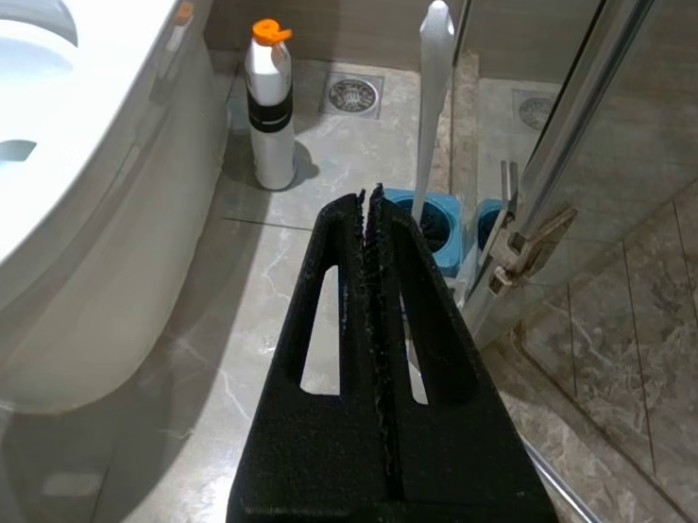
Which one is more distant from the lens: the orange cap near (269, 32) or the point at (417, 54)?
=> The point at (417, 54)
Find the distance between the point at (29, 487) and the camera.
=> 68.1 cm
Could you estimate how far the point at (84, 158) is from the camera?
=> 41.6 cm
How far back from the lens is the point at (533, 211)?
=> 45.6 cm
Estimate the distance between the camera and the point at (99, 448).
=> 70.1 cm
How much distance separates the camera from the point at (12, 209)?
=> 38.8 cm
